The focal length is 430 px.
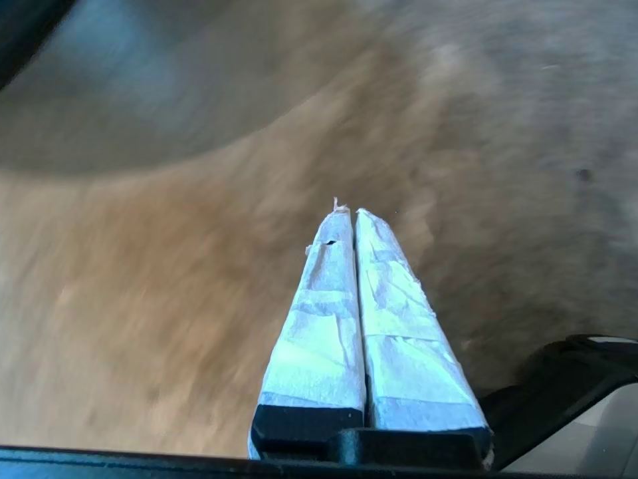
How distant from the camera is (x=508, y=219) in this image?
0.565 meters

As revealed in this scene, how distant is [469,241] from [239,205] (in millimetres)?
307

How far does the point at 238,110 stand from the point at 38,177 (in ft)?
0.945

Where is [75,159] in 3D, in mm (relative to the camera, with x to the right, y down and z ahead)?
(-328, -108, 570)

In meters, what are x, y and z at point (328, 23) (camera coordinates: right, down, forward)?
(0.012, -0.280, 0.561)

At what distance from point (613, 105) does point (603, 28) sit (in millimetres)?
98

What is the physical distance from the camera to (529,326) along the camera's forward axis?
1.867ft

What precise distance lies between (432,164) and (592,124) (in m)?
0.211

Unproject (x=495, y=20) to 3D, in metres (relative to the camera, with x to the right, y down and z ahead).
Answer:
(0.227, -0.282, 0.557)

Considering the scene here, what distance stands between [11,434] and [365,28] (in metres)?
0.735

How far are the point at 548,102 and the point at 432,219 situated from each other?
0.211 metres

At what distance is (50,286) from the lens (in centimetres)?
57.6

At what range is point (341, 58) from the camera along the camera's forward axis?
0.562 meters

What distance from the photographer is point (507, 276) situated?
567 millimetres

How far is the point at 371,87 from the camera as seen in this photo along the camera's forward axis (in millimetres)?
562

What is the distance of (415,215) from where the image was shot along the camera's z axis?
56.6 cm

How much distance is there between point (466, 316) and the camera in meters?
0.570

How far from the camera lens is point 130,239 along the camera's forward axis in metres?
0.572
